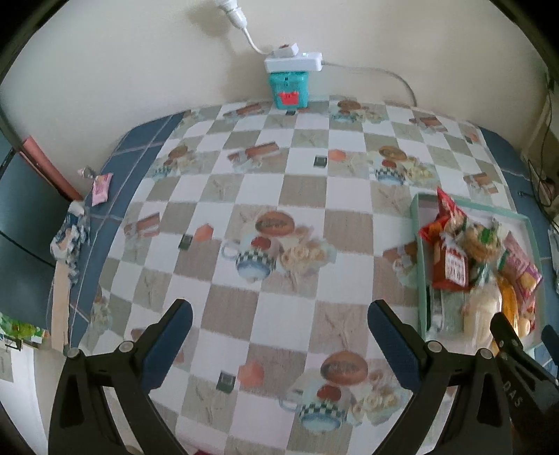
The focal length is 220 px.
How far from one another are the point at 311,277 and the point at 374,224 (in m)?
0.110

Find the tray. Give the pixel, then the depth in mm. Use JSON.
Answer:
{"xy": [417, 224], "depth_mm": 227}

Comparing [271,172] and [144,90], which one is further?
[144,90]

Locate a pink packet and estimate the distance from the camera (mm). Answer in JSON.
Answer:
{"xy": [101, 189], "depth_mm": 376}

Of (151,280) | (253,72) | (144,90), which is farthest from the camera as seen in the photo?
(144,90)

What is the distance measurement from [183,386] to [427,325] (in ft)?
0.964

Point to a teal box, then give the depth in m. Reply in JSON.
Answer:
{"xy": [289, 89], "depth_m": 0.359}

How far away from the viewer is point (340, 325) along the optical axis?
0.216 m

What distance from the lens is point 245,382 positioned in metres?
0.200

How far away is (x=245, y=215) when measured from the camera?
0.299 m

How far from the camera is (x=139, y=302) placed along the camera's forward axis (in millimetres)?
262

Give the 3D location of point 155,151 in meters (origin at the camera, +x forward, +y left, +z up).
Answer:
(0.429, 0.300, 0.216)

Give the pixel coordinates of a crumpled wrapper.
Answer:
(70,241)

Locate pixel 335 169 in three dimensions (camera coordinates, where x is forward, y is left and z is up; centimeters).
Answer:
(31.1, -8.7, 10.8)

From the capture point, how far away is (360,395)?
0.574 ft

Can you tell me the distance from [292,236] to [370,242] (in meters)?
0.099

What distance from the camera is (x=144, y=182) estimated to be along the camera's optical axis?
38.1cm

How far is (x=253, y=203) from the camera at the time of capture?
0.307 meters

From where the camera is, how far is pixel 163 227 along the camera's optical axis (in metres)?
0.316

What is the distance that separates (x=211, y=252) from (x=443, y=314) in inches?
11.71

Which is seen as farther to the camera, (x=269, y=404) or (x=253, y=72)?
(x=253, y=72)
